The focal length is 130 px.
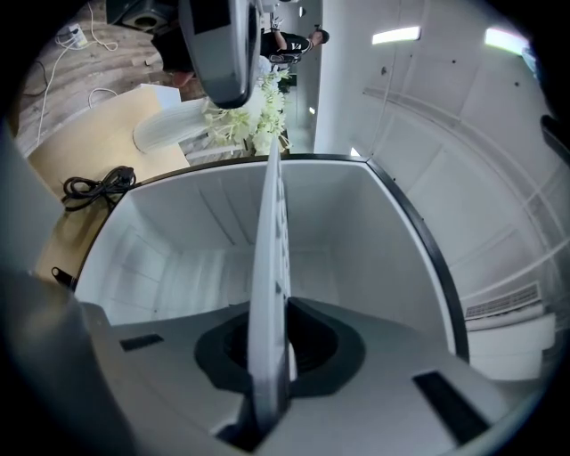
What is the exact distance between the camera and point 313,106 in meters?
3.628

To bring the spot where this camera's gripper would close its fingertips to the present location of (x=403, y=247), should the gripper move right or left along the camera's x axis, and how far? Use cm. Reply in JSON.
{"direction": "right", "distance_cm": 11.3}

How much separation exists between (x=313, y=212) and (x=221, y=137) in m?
0.170

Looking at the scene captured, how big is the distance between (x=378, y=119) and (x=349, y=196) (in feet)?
12.756

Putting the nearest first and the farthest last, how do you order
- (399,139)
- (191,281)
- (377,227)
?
(377,227)
(191,281)
(399,139)

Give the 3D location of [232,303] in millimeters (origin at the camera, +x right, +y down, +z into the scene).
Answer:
(-110, 152, 246)

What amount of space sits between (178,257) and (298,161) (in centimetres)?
35.6

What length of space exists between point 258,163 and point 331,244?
216 mm

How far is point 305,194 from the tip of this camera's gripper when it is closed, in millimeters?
141

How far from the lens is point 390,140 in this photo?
214.3 cm

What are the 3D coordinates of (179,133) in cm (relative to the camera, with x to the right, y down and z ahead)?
(-22.4, -20.2, 20.1)

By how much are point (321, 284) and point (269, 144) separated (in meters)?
0.290

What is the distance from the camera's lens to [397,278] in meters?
0.102

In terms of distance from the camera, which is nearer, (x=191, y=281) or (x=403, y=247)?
(x=403, y=247)

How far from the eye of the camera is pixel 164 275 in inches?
9.34

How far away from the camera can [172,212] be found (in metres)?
0.200

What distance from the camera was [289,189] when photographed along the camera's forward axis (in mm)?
186

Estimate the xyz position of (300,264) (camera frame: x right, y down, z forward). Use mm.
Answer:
(31, 77, 292)

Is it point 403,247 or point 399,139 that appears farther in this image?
point 399,139

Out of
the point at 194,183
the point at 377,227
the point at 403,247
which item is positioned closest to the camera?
the point at 403,247

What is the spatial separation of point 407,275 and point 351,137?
15.831 ft

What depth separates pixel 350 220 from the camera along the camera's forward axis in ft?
0.640

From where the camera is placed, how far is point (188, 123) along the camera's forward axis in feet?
0.625

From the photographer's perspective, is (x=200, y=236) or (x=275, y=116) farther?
(x=200, y=236)

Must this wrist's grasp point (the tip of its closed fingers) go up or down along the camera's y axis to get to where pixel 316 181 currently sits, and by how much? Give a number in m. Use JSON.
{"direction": "up", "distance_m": 0.119}

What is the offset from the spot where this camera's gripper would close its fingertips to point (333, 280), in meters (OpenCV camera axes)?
(0.105, 0.053, 0.156)

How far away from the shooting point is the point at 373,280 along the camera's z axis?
0.454 ft
